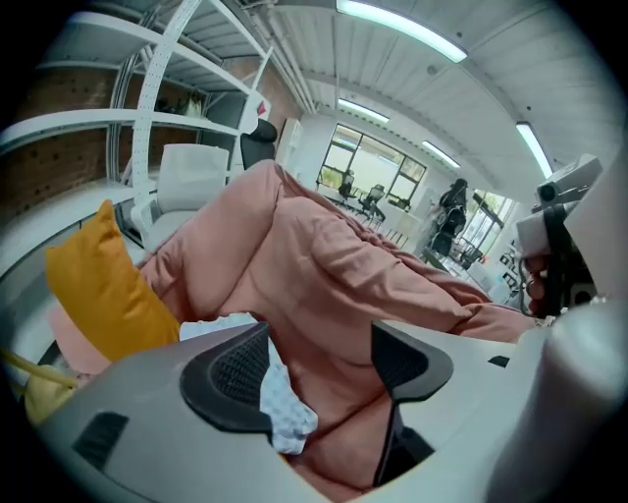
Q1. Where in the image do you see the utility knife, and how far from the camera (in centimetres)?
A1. I can't find the utility knife in this picture.

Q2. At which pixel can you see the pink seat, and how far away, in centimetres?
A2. x=325, y=264, 22.2cm

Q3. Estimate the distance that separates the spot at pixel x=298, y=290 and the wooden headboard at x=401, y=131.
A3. I don't see the wooden headboard anywhere in the frame.

